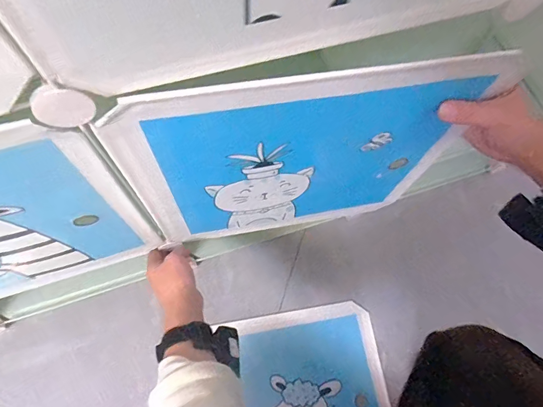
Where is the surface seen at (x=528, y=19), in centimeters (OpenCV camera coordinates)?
(42.9, -30.8, 63.4)

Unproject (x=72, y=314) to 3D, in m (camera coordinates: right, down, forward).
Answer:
(-0.389, 0.216, 0.739)

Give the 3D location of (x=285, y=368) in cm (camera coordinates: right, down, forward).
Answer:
(2.6, 30.5, 70.0)

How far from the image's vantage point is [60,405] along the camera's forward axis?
0.68m

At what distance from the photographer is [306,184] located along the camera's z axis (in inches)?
17.81

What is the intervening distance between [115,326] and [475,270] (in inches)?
30.64

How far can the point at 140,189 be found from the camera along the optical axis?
14.89 inches

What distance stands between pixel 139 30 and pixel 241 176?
0.20m

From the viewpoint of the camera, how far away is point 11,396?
671 mm

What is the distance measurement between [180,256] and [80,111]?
0.29 meters

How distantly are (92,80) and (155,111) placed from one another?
1.97 inches

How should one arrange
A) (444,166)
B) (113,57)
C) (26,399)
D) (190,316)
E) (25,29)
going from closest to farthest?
(25,29) < (113,57) < (190,316) < (26,399) < (444,166)

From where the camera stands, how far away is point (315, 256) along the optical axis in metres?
0.78

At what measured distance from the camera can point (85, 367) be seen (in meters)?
0.71

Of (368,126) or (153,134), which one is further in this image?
(368,126)

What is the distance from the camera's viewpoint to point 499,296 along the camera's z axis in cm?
82.4

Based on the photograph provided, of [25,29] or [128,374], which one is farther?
[128,374]

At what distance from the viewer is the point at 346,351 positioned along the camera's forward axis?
2.350 ft

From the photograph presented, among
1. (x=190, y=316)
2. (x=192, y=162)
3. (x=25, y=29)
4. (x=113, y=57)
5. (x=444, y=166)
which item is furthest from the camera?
(x=444, y=166)

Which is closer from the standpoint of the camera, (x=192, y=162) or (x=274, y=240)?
(x=192, y=162)

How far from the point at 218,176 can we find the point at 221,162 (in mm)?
30

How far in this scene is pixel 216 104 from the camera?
0.28 m

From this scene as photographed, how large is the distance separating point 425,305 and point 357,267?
15.1cm
